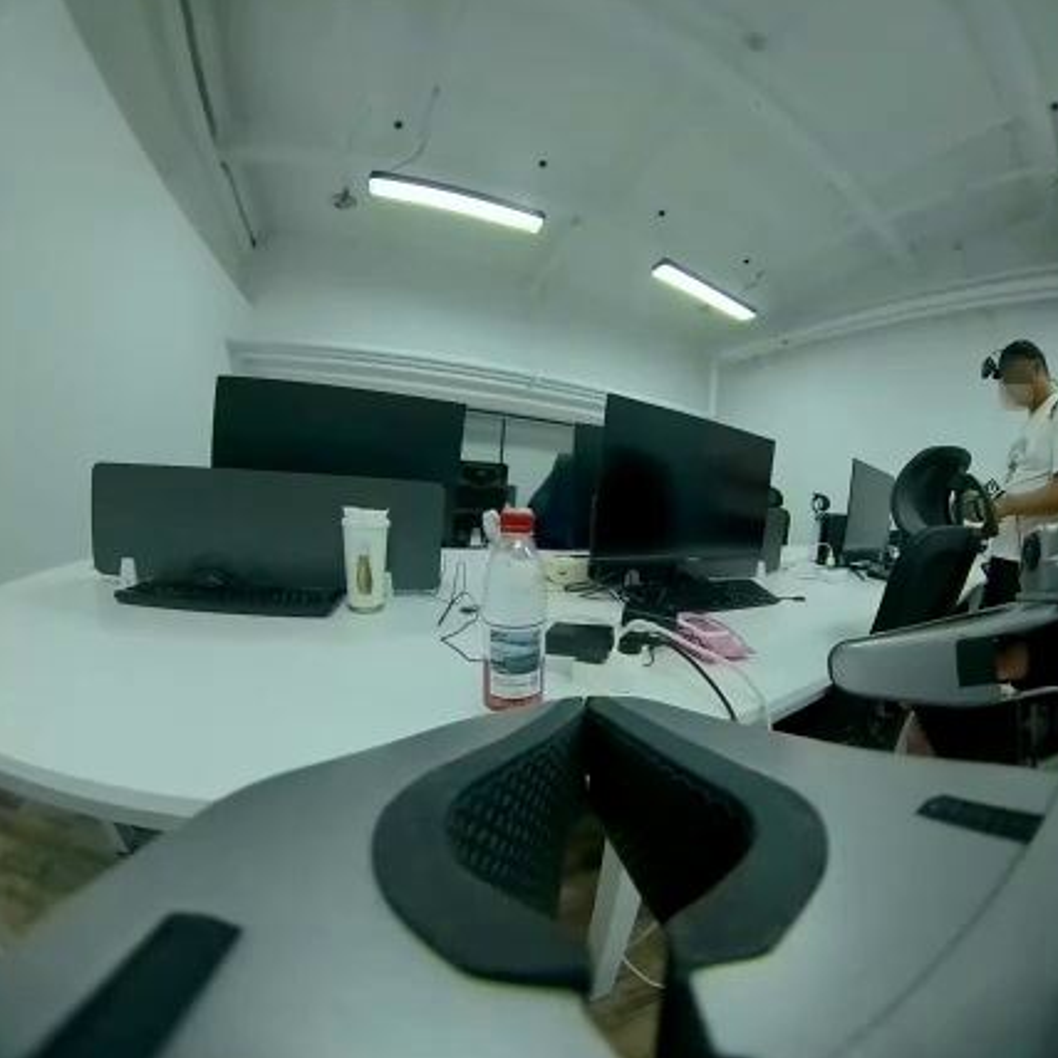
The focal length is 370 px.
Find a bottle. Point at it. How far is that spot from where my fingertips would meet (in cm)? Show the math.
Where the fingertips would meet: pixel (598, 693), depth ≈ 11.0 cm
Bottle: pixel (514, 615), depth ≈ 33.0 cm
Ahead = object depth - fingertip depth = 33.0 - 11.0 = 22.0 cm
Right of the fingertips ≈ -6.1 cm
Down from the fingertips ≈ 3.2 cm
Total distance = √(ahead² + right² + down²) = √(22.0² + (-6.1)² + 3.2²) = 23.1 cm
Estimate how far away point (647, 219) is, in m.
2.636
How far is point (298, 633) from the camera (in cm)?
51.2
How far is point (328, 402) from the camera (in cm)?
75.8
